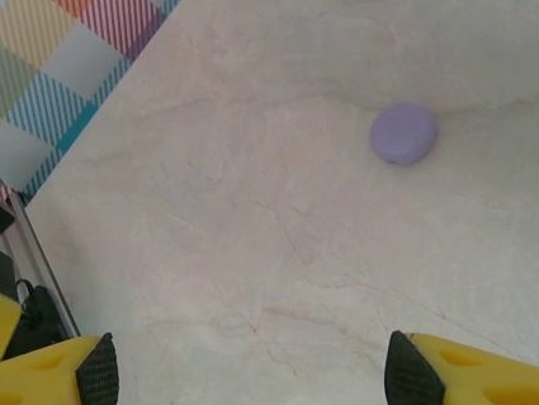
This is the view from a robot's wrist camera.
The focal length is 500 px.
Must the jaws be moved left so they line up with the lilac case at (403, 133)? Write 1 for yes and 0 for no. 0
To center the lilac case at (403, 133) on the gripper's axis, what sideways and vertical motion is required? right: 4.7 inches / down: 2.6 inches
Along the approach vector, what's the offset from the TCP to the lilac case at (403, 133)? 11.1 inches
